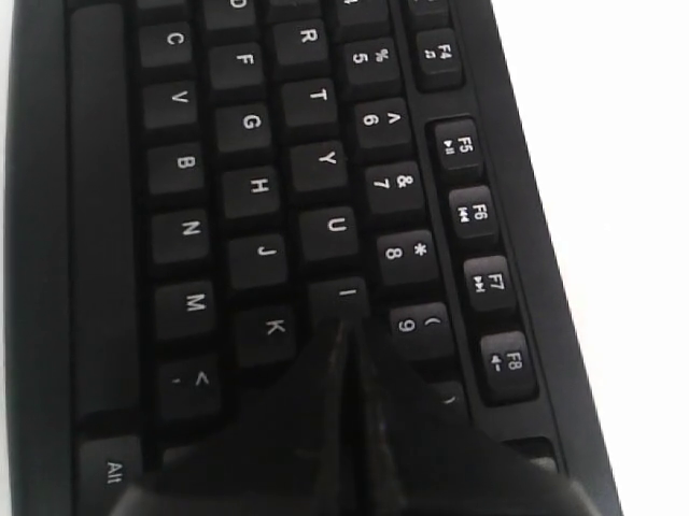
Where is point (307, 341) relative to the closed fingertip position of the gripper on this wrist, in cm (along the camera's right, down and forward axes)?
(-1.1, -0.8, 1.1)

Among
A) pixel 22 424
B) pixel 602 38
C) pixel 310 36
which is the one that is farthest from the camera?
pixel 602 38

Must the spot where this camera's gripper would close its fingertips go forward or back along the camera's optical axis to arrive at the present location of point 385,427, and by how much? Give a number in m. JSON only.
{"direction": "back", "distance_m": 0.049}

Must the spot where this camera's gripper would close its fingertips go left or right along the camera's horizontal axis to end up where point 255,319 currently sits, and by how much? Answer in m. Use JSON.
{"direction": "left", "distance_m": 0.023}

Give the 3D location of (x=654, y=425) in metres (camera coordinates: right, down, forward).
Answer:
(0.085, 0.051, 0.146)

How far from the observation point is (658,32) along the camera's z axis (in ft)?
0.570

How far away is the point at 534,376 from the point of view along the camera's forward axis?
128mm

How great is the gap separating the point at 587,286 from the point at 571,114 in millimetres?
54

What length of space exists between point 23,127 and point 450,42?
0.122 m

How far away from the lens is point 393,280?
5.24 inches

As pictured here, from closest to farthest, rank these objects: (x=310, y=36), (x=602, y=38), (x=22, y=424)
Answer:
(x=22, y=424), (x=310, y=36), (x=602, y=38)

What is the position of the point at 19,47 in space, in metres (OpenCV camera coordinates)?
(-0.095, -0.055, 0.157)

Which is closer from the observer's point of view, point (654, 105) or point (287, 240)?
point (287, 240)

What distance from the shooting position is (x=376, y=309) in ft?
0.438

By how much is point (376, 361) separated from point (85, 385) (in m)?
0.078

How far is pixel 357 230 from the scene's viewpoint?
0.455ft

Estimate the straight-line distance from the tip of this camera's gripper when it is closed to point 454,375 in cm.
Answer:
2.7

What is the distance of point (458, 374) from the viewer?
0.129 metres

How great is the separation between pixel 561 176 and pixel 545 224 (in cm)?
3.0

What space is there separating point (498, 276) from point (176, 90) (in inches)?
3.96

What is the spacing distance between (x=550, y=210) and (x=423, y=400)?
99 mm

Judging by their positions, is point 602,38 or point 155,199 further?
point 602,38

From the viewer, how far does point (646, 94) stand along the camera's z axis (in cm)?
16.9

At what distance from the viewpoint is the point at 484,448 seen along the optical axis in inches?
2.56

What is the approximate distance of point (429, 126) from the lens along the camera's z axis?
0.480ft

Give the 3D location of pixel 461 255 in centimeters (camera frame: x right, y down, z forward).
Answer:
(3.0, 0.5, 13.6)

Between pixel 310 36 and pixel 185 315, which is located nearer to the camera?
pixel 185 315
